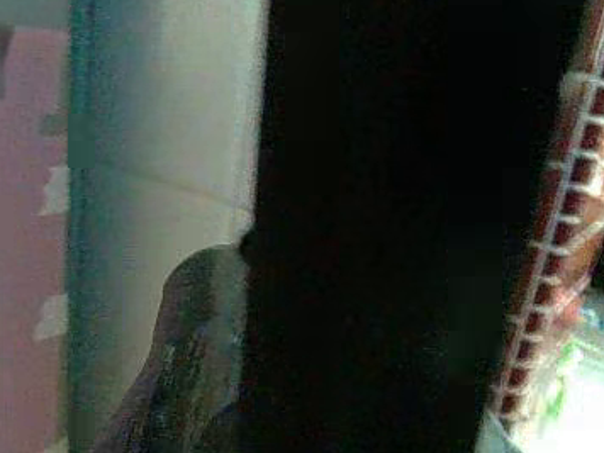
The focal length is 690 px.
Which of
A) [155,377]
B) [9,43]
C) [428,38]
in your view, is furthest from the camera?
[9,43]

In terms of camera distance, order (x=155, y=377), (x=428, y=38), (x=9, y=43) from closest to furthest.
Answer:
(x=428, y=38)
(x=155, y=377)
(x=9, y=43)

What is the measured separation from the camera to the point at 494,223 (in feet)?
0.154

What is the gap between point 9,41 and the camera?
17.70 inches

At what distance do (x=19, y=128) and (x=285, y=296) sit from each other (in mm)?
468

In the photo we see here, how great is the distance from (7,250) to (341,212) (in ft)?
1.595

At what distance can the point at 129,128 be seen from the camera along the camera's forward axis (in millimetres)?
579

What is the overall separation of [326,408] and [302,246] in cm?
1.2

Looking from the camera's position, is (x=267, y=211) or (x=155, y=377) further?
(x=155, y=377)

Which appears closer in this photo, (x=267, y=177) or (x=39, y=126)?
(x=267, y=177)

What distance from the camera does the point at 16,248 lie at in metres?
0.488

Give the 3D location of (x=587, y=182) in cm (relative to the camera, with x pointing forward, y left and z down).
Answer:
(43.7, -17.1, -2.6)

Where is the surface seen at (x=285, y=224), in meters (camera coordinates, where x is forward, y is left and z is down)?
(0.049, 0.001, 0.000)

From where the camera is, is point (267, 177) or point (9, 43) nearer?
point (267, 177)

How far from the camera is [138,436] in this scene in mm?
64

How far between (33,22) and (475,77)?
1.568 ft

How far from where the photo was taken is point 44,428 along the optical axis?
1.833 ft

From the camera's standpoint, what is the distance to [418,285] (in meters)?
0.048

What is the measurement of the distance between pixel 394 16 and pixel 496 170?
0.038 ft

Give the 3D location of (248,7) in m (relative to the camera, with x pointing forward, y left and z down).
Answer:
(0.503, 0.039, -0.155)

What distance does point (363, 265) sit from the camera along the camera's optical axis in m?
0.048

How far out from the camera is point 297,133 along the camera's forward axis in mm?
47
